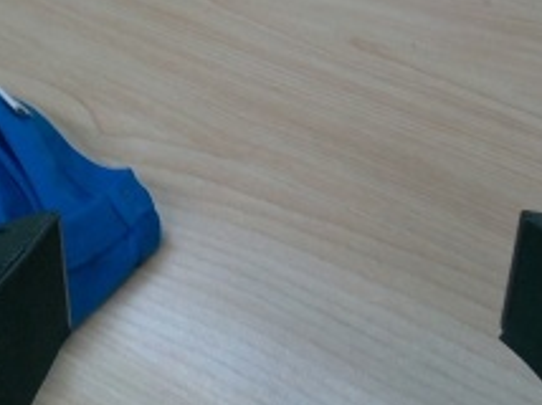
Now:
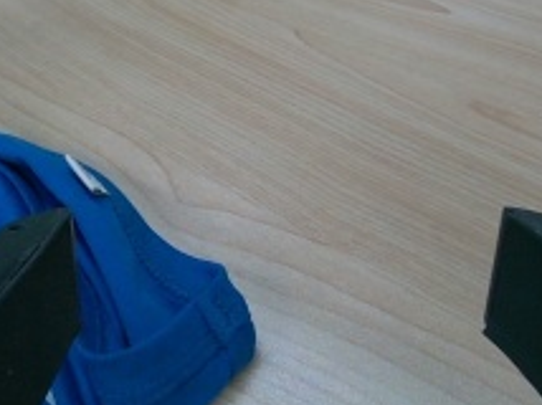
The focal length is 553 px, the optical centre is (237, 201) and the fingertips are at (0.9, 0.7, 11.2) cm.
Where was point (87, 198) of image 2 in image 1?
[12, 117]
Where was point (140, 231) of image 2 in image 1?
[61, 147]
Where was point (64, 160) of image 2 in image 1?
out of view
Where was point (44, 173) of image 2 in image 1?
out of view
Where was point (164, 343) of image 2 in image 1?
[78, 223]
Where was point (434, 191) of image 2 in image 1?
[316, 109]
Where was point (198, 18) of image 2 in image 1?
out of view
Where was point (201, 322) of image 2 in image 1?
[110, 209]
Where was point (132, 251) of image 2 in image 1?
[54, 161]
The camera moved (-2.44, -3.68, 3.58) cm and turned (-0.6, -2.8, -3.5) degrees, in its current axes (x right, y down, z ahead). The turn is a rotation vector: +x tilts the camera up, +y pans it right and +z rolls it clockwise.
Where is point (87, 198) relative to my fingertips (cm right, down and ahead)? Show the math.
Same point in image 1: (12, 117)
Lens distortion: small
Without the rotation = (12, 117) rotated by (0.6, 2.8, 3.5) degrees = (48, 100)
Disparity in y = 100 - 198 = -98 px
Pixels from centre = 100 - 201 = -101 px
Depth = (focal length * move down - pixels from centre * move ahead) / disparity = (553 * (-3.68) - (-101) * 3.58) / (-98) = (-2035.04 - (-361.58)) / (-98) = -1673.46 / (-98) = 17.1 cm
Right of the camera = (x - centre x) * depth / focal length = (87 - 237) * 17.1 / 553 = -4.6 cm
Down from the camera = (y - centre y) * depth / focal length = (198 - 201) * 17.1 / 553 = -0.1 cm
Offset = (right, down, depth) - fingertips = (-4.6, -0.1, 17.1) - (0.9, 0.7, 11.2) = (-5.5, -0.8, 5.9) cm
Between the fingers? no
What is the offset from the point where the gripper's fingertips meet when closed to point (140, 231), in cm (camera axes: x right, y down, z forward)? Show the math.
Same point in image 1: (61, 147)
Lens distortion: small
Without the rotation = (61, 147) rotated by (0.6, 2.8, 3.5) degrees = (94, 132)
Disparity in y = 132 - 231 = -99 px
Pixels from centre = 132 - 201 = -69 px
Depth = (focal length * move down - pixels from centre * move ahead) / disparity = (553 * (-3.68) - (-69) * 3.58) / (-99) = (-2035.04 - (-247.02)) / (-99) = -1788.02 / (-99) = 18.1 cm
Right of the camera = (x - centre x) * depth / focal length = (140 - 237) * 18.1 / 553 = -3.2 cm
Down from the camera = (y - centre y) * depth / focal length = (231 - 201) * 18.1 / 553 = 1.0 cm
Offset = (right, down, depth) - fingertips = (-3.2, 1.0, 18.1) - (0.9, 0.7, 11.2) = (-4.1, 0.3, 6.9) cm
Between the fingers? no
